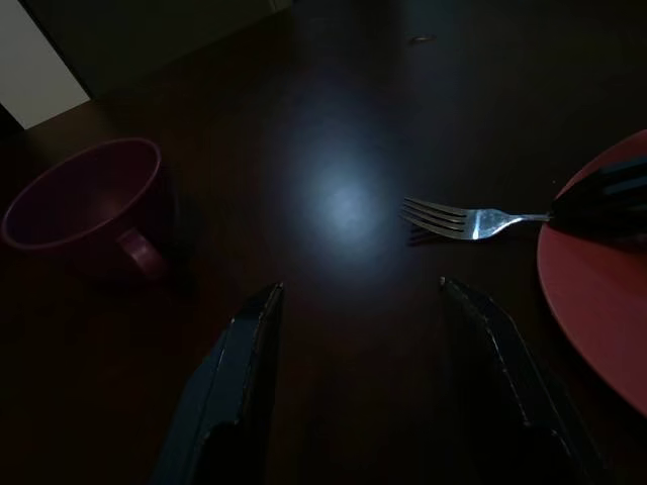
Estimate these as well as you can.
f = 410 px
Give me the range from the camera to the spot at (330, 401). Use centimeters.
18.4cm.

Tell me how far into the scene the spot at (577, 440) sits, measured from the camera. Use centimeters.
6.2cm.

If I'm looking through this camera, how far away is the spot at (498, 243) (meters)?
0.221m.

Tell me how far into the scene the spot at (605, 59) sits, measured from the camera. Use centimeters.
31.4cm.

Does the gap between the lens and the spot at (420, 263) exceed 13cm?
Yes.

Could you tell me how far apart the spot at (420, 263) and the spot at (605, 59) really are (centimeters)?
23.7cm.

